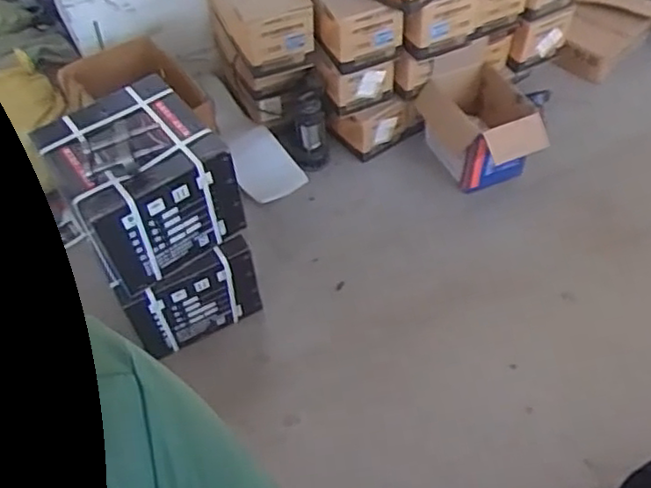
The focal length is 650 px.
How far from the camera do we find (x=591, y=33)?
2.375 metres

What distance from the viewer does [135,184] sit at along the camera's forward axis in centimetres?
151.0

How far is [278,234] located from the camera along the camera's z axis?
2116mm

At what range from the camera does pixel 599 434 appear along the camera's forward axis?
5.455 ft

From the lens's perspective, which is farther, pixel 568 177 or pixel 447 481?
pixel 568 177

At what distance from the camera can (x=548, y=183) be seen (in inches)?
84.88

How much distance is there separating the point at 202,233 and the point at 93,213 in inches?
11.68

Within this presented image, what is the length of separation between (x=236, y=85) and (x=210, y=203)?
101.0cm

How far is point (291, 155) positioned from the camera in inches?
90.32

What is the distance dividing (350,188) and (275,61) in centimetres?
50.6

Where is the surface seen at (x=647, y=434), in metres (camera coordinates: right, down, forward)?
(0.819, 0.483, 1.642)

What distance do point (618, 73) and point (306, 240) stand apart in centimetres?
149.9

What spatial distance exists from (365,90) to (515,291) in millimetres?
803

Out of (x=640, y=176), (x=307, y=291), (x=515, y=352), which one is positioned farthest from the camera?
(x=640, y=176)

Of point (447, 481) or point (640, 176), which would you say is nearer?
point (447, 481)

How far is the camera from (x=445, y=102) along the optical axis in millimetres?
2238

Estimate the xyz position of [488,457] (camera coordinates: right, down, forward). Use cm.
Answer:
(42.0, 54.9, 166.1)

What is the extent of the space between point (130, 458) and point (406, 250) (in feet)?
6.108

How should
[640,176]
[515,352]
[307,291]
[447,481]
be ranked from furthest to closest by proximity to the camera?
[640,176] → [307,291] → [515,352] → [447,481]

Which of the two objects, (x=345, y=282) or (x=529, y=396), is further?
(x=345, y=282)

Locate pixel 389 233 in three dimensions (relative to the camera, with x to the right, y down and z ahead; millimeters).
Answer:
(211, -33, 2132)

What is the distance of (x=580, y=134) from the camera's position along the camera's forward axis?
7.833 feet

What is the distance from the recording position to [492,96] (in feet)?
7.050
